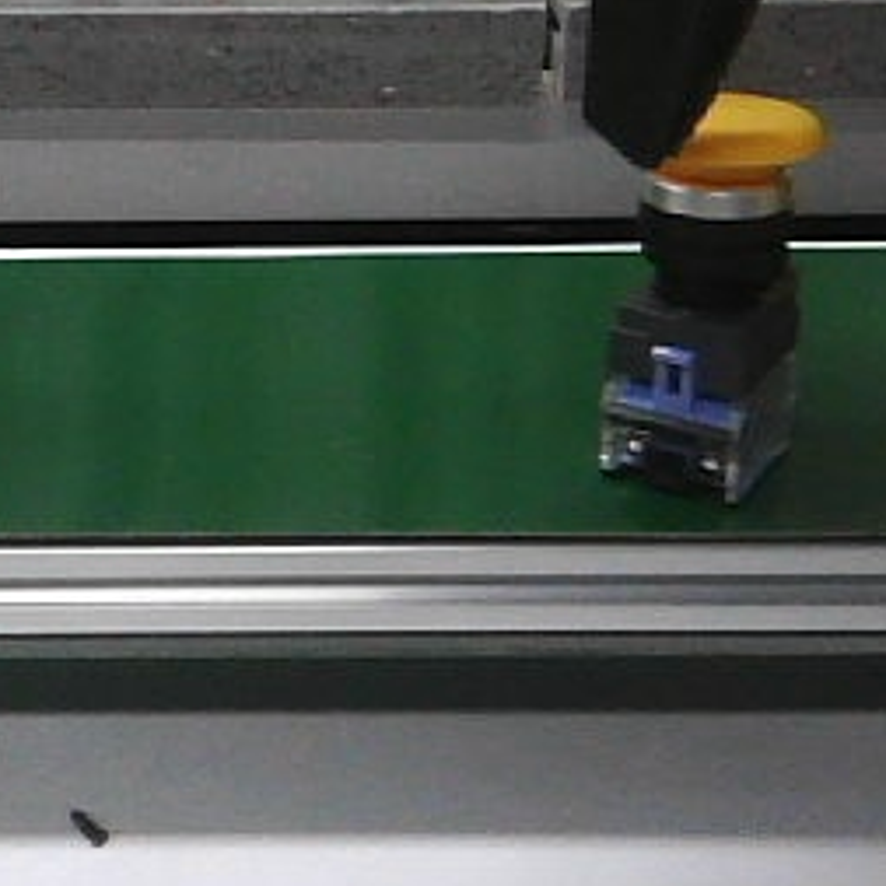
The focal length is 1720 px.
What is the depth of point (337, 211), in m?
0.692
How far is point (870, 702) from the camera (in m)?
0.399
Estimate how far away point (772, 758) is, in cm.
38.2
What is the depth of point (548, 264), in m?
0.457
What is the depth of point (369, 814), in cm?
36.6
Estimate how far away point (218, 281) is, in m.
0.458
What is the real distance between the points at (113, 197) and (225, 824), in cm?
37.6
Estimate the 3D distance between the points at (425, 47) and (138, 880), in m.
0.379
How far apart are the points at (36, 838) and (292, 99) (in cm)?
36.9
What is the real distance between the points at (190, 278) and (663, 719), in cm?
16.8
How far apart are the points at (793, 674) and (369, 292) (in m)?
0.142
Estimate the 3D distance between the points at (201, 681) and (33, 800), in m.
0.057
